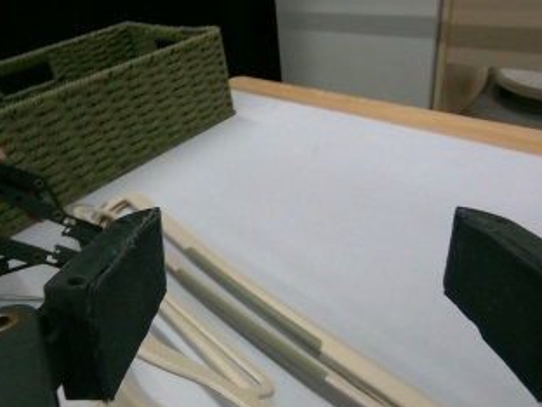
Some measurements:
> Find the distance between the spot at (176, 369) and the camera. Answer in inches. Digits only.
9.7
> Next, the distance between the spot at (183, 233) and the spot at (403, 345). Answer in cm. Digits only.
21.5
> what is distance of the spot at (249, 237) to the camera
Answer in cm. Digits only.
34.0
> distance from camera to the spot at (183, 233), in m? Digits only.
0.358
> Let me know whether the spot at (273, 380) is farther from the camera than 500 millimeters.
No.
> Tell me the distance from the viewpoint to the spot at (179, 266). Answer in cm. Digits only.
32.4
